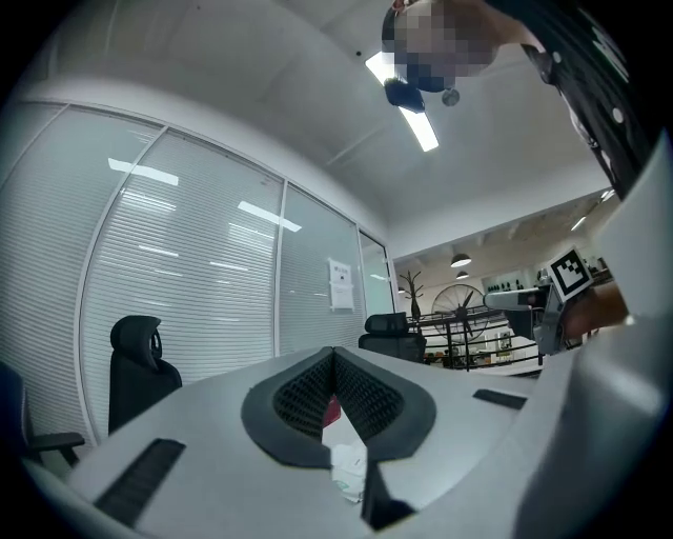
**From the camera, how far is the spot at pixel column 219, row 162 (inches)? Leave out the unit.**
33.9

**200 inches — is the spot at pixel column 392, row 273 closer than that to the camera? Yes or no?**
yes

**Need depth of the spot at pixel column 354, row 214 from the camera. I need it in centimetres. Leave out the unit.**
211.1

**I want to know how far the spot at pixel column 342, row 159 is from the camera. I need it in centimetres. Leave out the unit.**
208.0

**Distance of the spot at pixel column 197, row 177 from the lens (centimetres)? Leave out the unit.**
73.5

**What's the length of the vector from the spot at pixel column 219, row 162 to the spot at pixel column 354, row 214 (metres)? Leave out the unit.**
1.669

